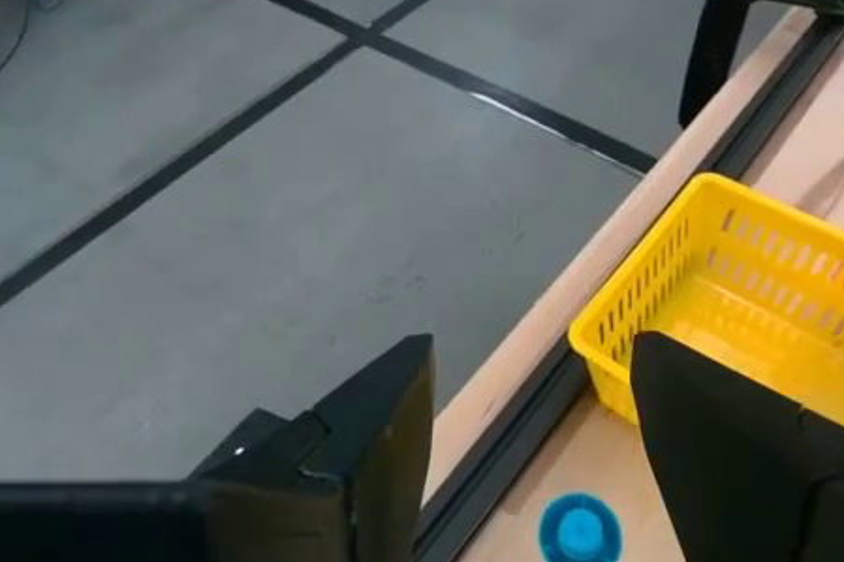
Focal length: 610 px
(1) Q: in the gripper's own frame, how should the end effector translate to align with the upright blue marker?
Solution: Needs 0.4 inches right and 1.8 inches down to point at the upright blue marker.
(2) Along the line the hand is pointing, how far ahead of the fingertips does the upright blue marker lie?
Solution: Approx. 0.2 inches.
